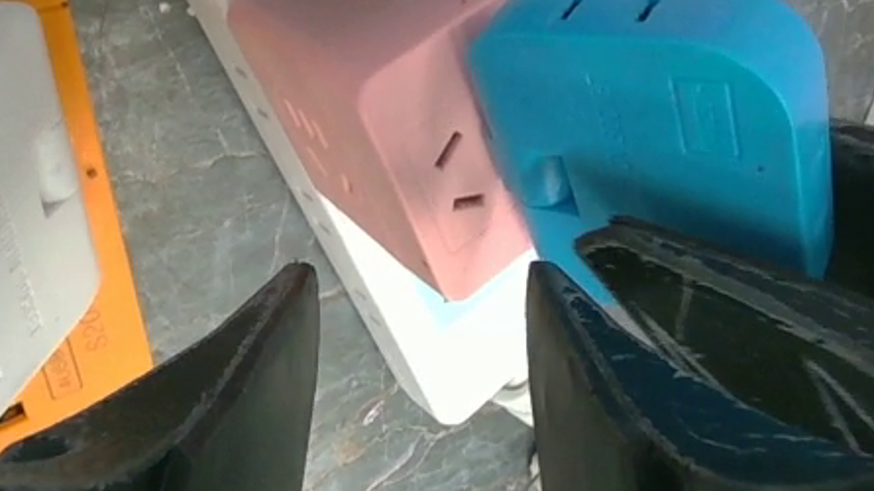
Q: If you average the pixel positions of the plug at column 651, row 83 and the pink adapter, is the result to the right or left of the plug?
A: left
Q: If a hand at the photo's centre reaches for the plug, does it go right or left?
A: right
